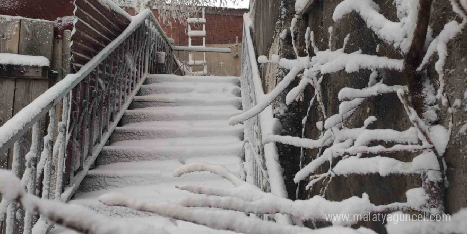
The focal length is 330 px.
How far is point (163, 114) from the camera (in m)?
3.422
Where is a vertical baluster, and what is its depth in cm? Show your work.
Position in the image: (65, 145)
Opposite edges: (59, 199), (70, 92)
Apparent span = √((70 − 59)² + (199 − 92)²) = 108 px
True span ≈ 70.8 cm
Distance = focal length × true span ÷ apparent span = 330 × 70.8 ÷ 108 = 216.3 cm
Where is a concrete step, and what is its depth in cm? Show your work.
Position in the image: (170, 149)
Opposite edges: (100, 153), (242, 144)
Apparent span = √((242 − 100)² + (153 − 144)²) = 142 px
True span ≈ 124.9 cm
Distance = focal length × true span ÷ apparent span = 330 × 124.9 ÷ 142 = 290.3 cm
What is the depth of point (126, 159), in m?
2.862
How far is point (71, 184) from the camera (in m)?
2.368
